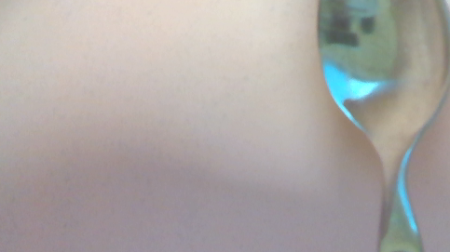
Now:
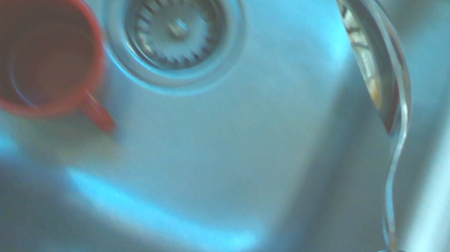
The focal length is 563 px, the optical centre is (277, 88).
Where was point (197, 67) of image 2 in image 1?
out of view
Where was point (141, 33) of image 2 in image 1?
out of view
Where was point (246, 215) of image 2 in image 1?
out of view
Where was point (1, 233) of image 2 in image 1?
out of view
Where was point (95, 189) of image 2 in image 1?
out of view
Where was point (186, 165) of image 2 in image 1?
out of view
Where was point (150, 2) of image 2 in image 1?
out of view
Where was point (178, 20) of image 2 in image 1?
out of view
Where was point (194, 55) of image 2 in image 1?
out of view
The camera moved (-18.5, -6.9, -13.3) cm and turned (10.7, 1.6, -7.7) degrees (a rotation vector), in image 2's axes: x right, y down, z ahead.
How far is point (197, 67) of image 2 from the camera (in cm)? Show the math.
Match in image 1: out of view, so can't triangulate
Depth by eye ~ 48.5 cm
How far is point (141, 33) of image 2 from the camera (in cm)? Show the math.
Match in image 1: out of view, so can't triangulate
Depth by eye ~ 48.6 cm
